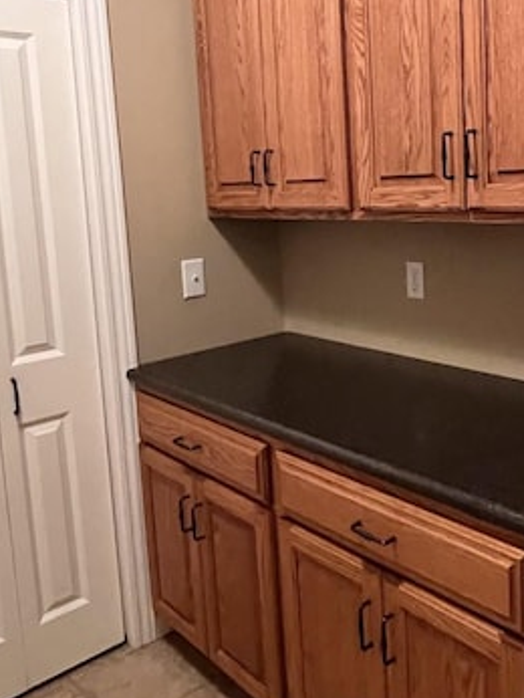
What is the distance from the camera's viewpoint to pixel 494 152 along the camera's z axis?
1.37 metres

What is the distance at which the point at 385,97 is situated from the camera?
157 cm

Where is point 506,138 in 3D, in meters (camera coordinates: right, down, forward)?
(0.53, -0.46, 1.34)

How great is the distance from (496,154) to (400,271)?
29.4 inches

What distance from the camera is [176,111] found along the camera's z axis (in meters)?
2.22

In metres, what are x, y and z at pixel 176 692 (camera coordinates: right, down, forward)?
(-0.23, 1.02, 2.28)

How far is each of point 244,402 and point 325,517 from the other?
1.35 feet

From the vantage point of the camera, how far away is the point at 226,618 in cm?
207

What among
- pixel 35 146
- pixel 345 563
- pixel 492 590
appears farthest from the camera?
pixel 35 146

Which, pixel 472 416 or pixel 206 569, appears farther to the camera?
pixel 206 569

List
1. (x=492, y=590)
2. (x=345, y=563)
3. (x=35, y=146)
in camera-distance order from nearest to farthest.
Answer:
(x=492, y=590) < (x=345, y=563) < (x=35, y=146)

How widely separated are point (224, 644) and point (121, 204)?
134cm

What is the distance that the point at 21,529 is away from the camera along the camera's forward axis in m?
2.26

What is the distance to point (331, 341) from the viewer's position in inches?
95.6

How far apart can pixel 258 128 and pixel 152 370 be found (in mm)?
847

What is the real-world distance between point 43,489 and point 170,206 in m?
0.96

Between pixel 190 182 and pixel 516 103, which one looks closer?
pixel 516 103

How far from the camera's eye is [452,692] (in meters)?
1.37

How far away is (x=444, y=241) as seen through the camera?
1.91m

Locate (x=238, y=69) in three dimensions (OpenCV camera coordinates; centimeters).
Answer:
(-6, -87, 201)

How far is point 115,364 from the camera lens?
7.46ft

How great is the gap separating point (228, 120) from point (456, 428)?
1.22 meters

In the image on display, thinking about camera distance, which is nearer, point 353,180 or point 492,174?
point 492,174
